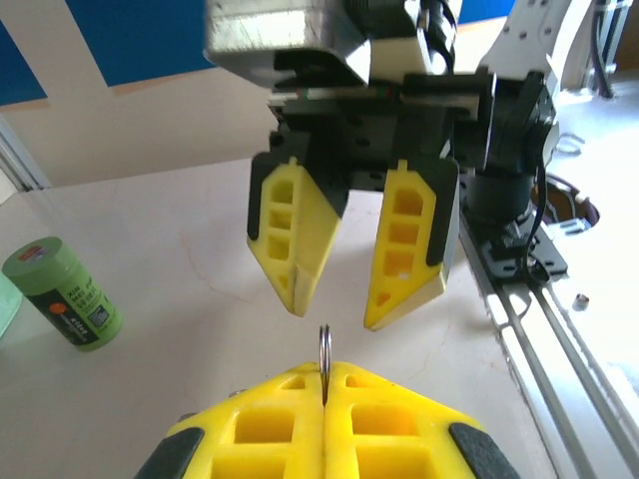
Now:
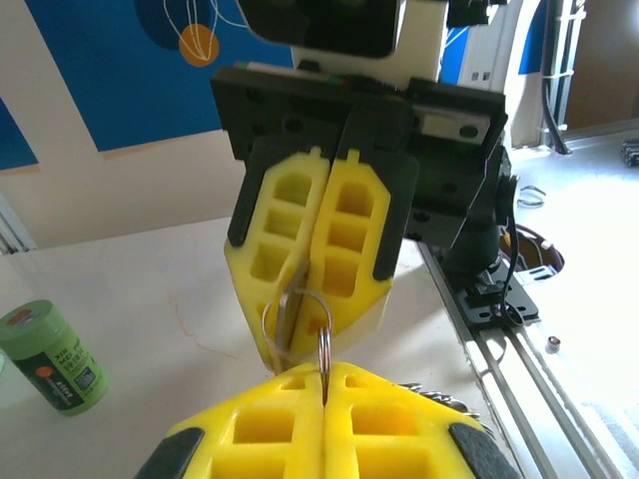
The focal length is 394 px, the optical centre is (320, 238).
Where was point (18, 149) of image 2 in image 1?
[26, 82]
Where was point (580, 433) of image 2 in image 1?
[603, 393]
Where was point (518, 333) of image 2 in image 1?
[544, 289]
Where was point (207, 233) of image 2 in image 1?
[220, 175]
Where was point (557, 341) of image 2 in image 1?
[586, 299]
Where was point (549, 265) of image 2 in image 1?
[583, 219]
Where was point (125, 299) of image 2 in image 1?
[138, 240]
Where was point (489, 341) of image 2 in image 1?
[512, 296]
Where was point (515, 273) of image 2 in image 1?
[544, 226]
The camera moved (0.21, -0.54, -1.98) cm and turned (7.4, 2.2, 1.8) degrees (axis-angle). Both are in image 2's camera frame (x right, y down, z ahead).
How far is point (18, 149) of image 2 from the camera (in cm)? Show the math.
In image 1: (26, 82)
Lens distortion: small
Without the rotation = (26, 82) rotated by (-7.4, -2.2, -1.8) degrees = (10, 144)
Shift in x = 10 − 18 = -8 px, too small to triangulate
Depth ≈ 68.3 cm
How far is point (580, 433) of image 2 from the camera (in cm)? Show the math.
In image 1: (603, 393)
Lens distortion: small
Without the rotation = (603, 393) rotated by (-7.4, -2.2, -1.8) degrees = (602, 441)
Shift in x = 602 − 580 = 22 px
Pixels from centre = 602 − 320 = 282 px
Depth = (focal length × move right − pixels from centre × move ahead) / shift = (394 × 0.21 − 282 × (-1.98)) / 22 = (82.74 − (-558.36)) / 22 = 641.1 / 22 = 29.1 cm
